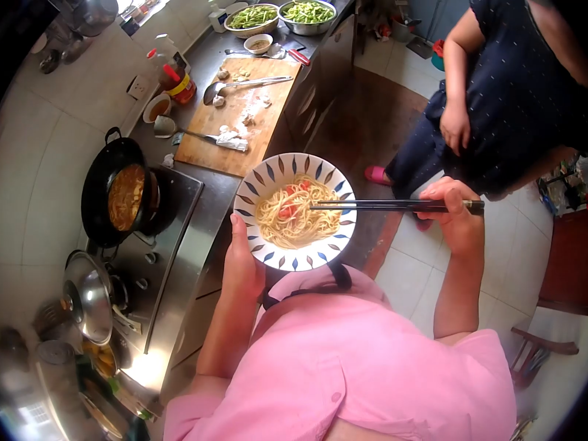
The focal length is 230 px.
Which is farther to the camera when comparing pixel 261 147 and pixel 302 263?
pixel 261 147

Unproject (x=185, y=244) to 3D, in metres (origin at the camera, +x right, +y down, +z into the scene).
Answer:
(-0.353, 0.079, 0.675)

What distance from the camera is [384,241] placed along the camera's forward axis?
1.37 meters

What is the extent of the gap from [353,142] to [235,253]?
1.39 meters

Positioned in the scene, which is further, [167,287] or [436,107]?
[167,287]

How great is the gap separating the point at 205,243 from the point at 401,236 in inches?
45.36

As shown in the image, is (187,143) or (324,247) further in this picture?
(187,143)

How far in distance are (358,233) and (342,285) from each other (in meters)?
1.13

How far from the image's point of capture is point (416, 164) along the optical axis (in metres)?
0.82

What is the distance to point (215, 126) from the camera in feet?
2.27

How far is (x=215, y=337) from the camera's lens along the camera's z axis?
0.31 metres

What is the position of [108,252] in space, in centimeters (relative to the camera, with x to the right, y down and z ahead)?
(-54.5, 9.7, 49.7)

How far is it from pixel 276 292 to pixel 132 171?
2.101ft

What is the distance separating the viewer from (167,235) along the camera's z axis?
670 millimetres

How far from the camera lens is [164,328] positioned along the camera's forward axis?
2.107ft

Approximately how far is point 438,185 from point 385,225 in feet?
4.01

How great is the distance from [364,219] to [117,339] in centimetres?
153.0

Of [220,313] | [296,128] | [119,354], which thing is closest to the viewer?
[220,313]

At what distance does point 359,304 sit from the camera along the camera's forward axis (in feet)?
1.02

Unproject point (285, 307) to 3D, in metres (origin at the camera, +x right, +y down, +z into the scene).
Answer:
(-0.014, 0.147, 0.363)

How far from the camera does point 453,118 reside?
43.6cm

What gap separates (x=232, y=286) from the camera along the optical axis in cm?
29.4

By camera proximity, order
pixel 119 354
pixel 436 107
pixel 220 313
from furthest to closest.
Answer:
1. pixel 119 354
2. pixel 436 107
3. pixel 220 313
